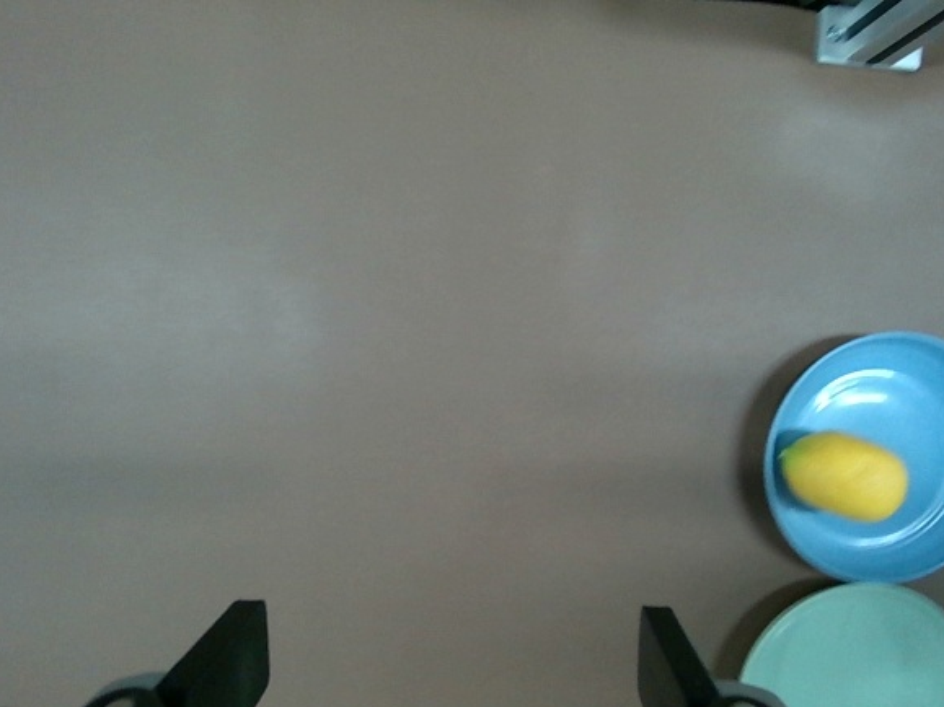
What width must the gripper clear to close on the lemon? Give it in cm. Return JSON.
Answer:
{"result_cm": 5.9}
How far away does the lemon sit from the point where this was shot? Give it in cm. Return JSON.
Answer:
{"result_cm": 44.7}
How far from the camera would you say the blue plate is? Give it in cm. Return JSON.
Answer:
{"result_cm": 50.6}
